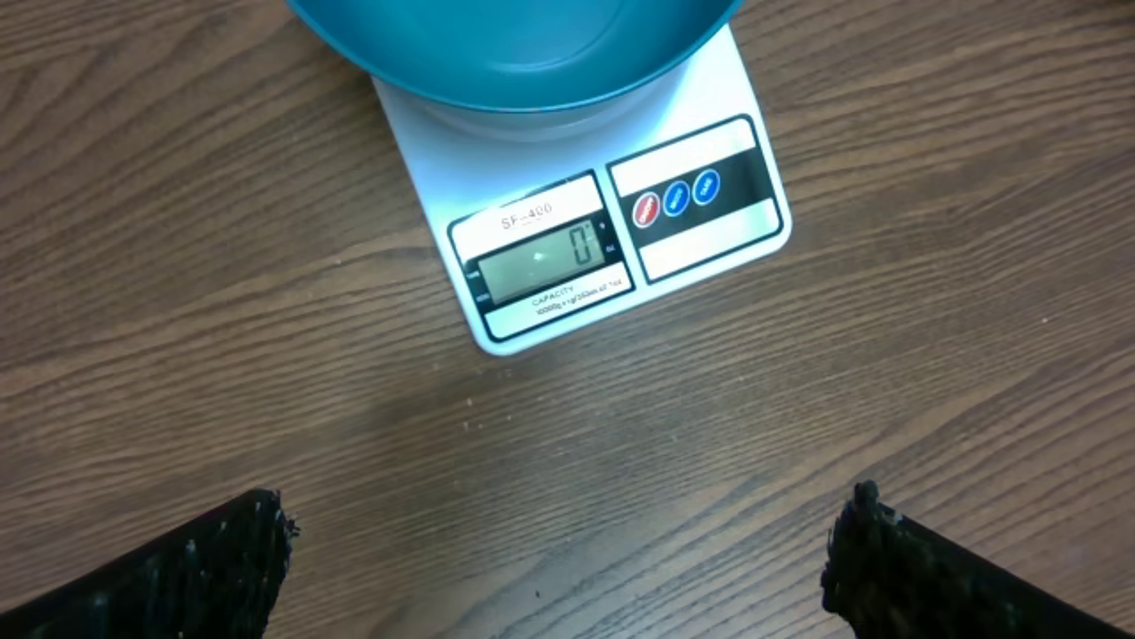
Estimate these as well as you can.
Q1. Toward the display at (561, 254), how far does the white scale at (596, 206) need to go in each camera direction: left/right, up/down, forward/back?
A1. left 0.6 in, down 0.8 in and forward 0.0 in

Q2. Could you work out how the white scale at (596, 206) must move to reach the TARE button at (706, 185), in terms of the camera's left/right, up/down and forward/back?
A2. right 1.9 in, up 0.4 in and forward 0.2 in

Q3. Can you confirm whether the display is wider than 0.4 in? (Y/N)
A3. Y

